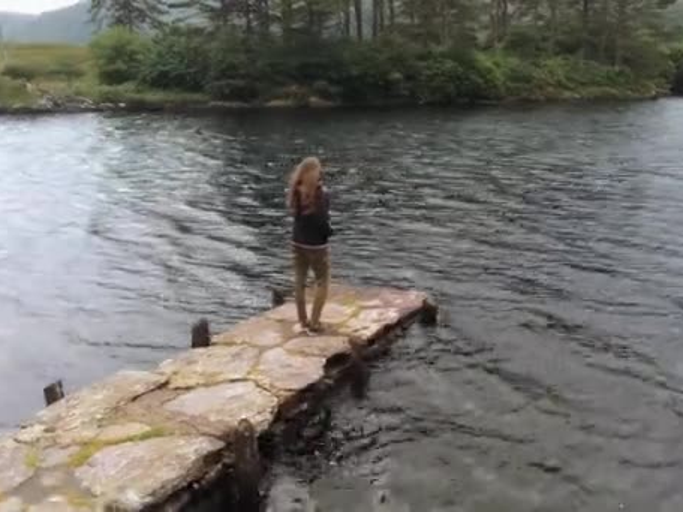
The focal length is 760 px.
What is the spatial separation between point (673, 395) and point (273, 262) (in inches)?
490

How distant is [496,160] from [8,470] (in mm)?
32448

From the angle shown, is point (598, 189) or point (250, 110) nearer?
point (598, 189)

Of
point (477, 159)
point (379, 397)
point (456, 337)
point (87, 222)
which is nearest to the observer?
point (379, 397)

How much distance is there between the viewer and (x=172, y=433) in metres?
11.4

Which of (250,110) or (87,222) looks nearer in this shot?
(87,222)

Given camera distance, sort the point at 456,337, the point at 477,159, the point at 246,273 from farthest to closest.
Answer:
the point at 477,159 > the point at 246,273 > the point at 456,337

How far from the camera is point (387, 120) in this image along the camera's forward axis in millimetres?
61391

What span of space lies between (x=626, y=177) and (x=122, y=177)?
24.2 metres

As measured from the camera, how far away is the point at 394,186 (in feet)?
110

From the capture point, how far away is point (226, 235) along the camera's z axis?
25.9m

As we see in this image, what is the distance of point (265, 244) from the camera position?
81.1 feet

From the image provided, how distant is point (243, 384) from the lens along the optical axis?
13.2m

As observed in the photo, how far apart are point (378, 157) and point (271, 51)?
130 ft

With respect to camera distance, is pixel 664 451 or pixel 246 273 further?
pixel 246 273

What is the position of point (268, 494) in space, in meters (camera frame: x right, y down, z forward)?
(-1.07, 3.51, 11.19)

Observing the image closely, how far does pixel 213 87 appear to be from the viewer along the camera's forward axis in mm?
74460

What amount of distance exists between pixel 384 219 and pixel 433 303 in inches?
411

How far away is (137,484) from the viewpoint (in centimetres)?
1009

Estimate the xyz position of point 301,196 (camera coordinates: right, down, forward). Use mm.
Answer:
(-763, -1142, 14657)

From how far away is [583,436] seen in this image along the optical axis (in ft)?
40.5

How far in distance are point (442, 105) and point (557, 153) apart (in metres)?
34.8

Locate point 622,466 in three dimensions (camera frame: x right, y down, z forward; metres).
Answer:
(4.33, 3.24, 11.46)
